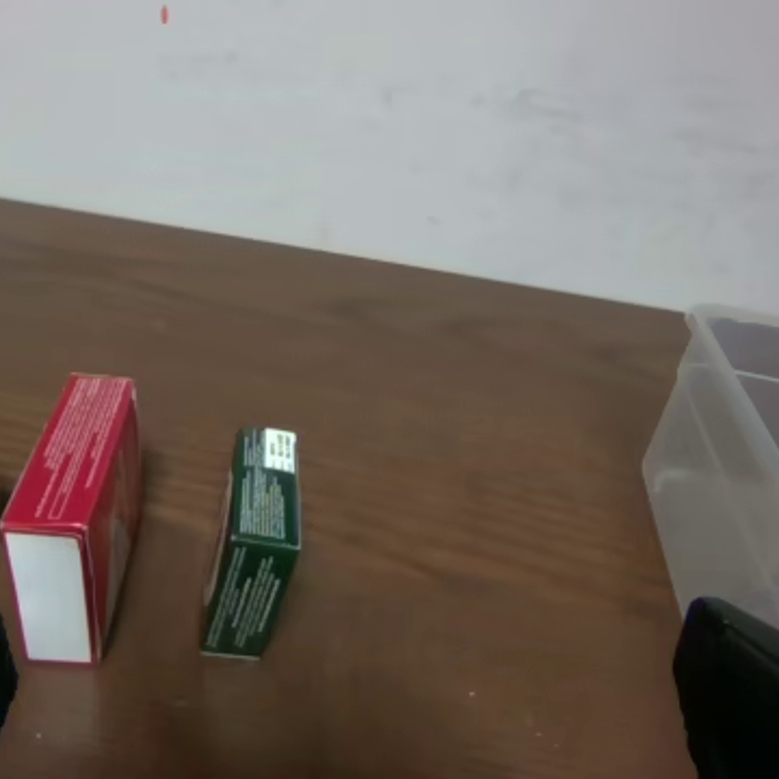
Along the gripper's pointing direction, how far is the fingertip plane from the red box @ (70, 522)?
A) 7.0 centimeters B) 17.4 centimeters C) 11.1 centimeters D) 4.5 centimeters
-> C
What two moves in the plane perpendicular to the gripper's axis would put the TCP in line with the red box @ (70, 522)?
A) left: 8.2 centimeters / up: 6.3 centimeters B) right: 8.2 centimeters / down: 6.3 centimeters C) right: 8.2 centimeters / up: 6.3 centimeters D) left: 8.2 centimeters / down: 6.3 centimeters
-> D
